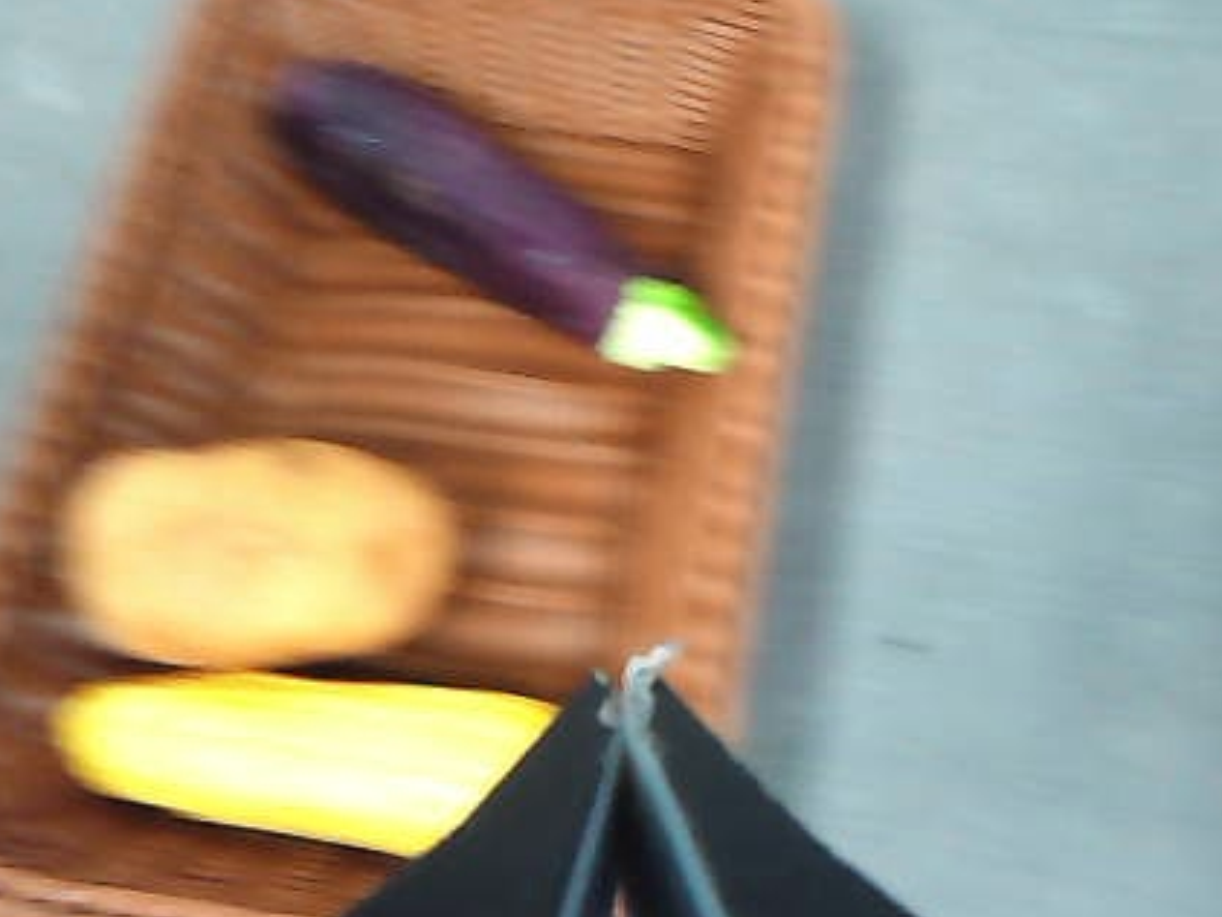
narrower than 20 mm, the purple eggplant at (460, 198)?
no
Based on this photo, what's the distance between the basket at (187, 317) and the purple eggplant at (460, 198)? [millimeters] Number only.
87
In this image, which is closer: the basket at (187, 317) or the tuber at (256, 549)?
tuber
Which one is farther, camera-wise: the purple eggplant at (460, 198) or the yellow corn cob at (303, 758)?
purple eggplant
